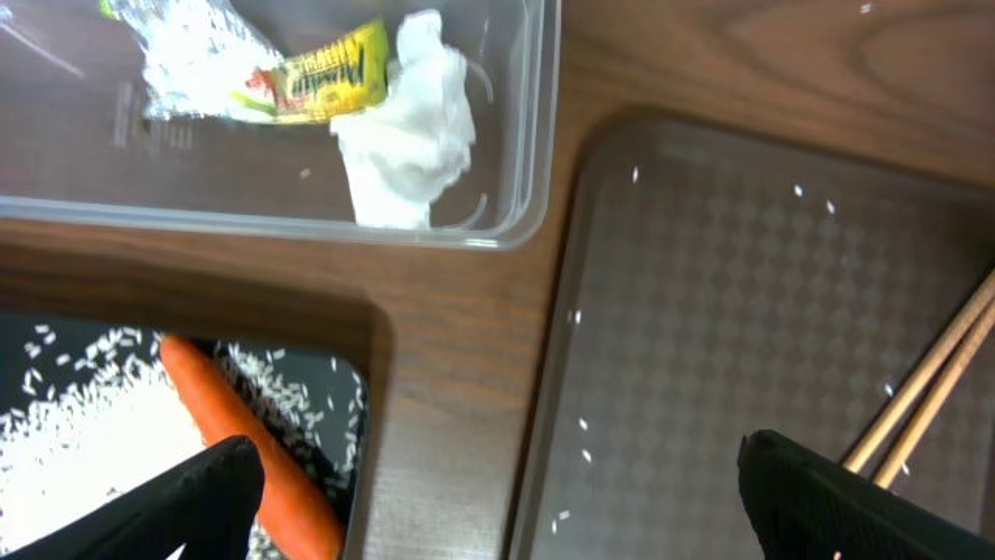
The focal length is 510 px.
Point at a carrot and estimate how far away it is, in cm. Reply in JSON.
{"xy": [299, 520], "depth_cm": 24.7}
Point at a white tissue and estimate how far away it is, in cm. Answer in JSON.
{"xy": [406, 140], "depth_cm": 26.1}
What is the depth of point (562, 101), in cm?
29.2
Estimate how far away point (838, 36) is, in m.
0.31
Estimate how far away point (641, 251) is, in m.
0.29
